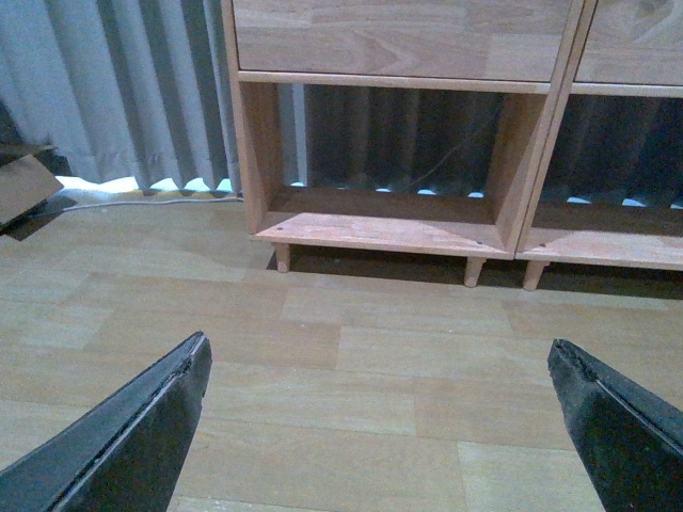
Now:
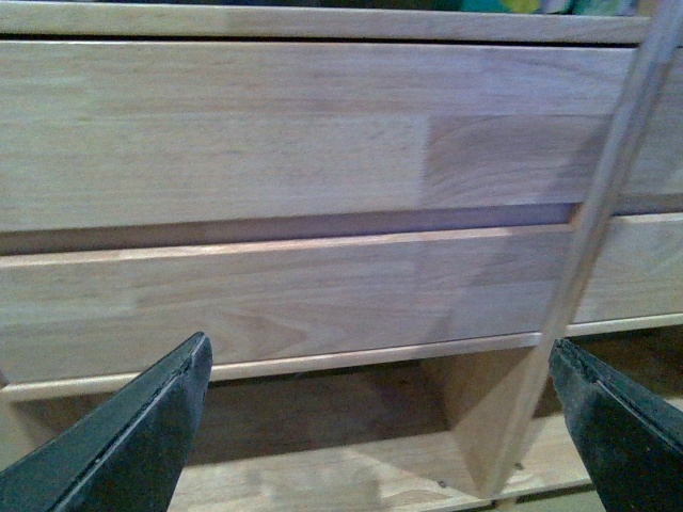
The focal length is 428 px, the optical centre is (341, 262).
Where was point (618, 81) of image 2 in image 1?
out of view
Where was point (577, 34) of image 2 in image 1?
out of view
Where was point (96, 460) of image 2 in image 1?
on the gripper
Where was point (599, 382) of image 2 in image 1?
on the gripper
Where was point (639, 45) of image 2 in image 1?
out of view
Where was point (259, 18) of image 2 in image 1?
out of view
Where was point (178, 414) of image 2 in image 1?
on the gripper
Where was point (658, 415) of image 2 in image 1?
on the gripper
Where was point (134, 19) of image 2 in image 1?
out of view
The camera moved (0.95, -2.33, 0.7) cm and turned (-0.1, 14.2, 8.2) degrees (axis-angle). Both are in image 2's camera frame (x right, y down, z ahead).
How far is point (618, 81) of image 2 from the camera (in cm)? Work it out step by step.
Same point in image 1: out of view, so can't triangulate
Depth ≈ 33.9 cm
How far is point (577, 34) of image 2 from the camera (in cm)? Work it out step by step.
Same point in image 1: out of view, so can't triangulate
Depth ≈ 31.3 cm
